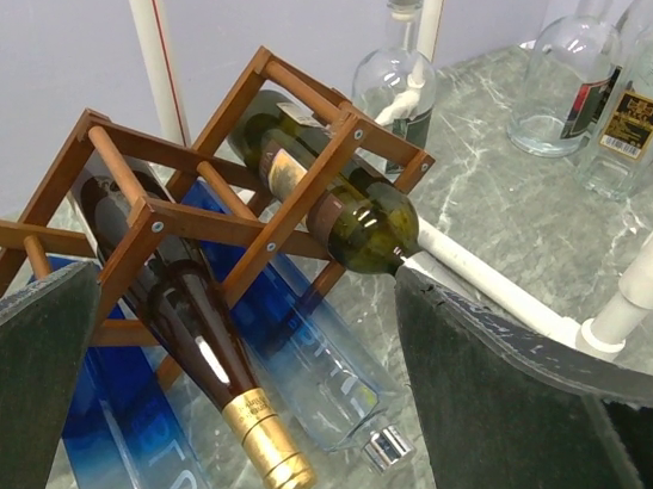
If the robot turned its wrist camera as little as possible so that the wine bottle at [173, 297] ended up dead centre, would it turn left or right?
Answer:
Left
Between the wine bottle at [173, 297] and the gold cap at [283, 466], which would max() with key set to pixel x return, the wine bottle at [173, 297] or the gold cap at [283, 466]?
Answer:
The gold cap
